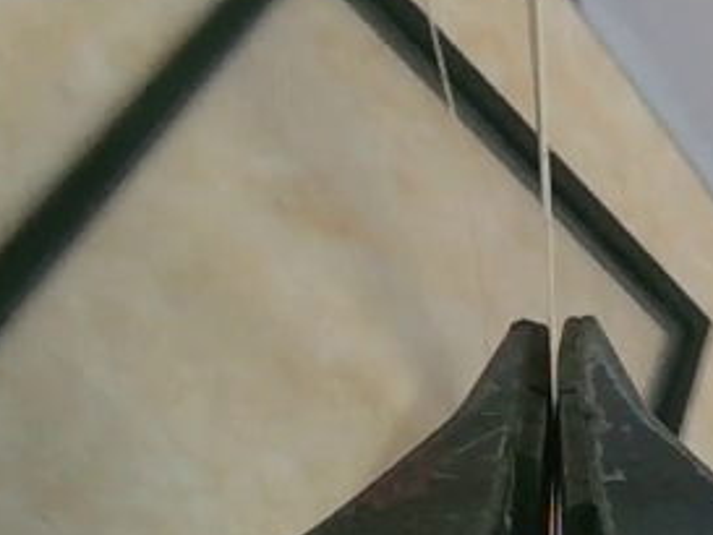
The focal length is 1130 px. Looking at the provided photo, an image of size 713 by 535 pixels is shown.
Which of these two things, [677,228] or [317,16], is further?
[677,228]

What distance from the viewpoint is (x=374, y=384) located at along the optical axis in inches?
20.41

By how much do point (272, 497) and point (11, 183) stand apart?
0.156 m

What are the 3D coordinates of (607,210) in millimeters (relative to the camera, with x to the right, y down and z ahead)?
(145, -33, 642)

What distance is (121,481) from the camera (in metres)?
0.441

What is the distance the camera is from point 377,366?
0.520 m

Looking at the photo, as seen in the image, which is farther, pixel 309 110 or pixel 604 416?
pixel 309 110

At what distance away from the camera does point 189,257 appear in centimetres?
47.9

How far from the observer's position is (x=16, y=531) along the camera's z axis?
0.416 meters

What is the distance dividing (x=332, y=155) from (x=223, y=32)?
0.244 ft

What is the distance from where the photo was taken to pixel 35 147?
45.3cm

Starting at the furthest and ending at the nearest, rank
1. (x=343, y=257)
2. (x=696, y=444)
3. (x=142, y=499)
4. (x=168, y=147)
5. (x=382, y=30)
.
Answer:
(x=696, y=444), (x=382, y=30), (x=343, y=257), (x=168, y=147), (x=142, y=499)

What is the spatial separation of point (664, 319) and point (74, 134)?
1.162ft

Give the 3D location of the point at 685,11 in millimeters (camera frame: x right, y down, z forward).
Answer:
(204, -159, 674)

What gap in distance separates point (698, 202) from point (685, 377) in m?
0.127

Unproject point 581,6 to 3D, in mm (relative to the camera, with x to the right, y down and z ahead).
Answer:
(142, -166, 698)

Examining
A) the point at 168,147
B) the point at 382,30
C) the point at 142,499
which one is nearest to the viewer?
the point at 142,499

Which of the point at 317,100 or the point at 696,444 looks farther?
the point at 696,444

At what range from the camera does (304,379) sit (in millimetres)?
497

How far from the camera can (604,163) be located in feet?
2.161

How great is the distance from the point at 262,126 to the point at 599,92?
250 millimetres

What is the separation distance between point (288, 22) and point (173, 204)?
114 millimetres

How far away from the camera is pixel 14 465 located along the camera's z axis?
42.1cm
